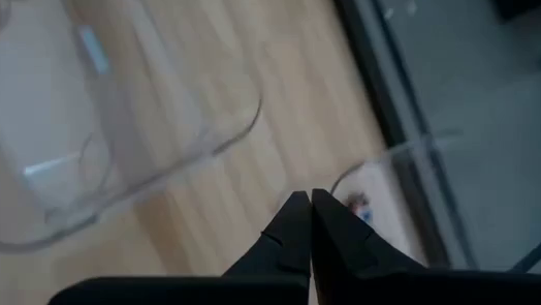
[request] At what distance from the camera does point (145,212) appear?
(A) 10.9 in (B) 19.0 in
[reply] A
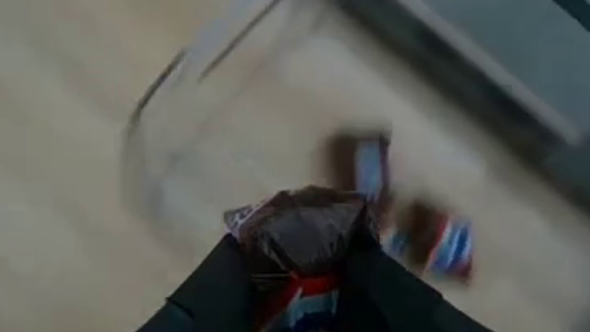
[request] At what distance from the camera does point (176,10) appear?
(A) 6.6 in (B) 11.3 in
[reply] B
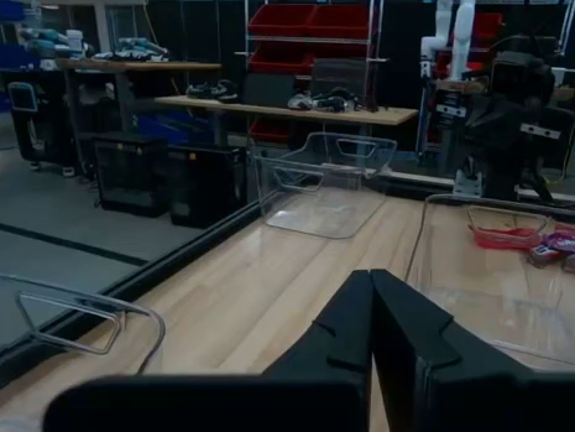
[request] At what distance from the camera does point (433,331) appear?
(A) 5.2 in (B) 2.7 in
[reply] B
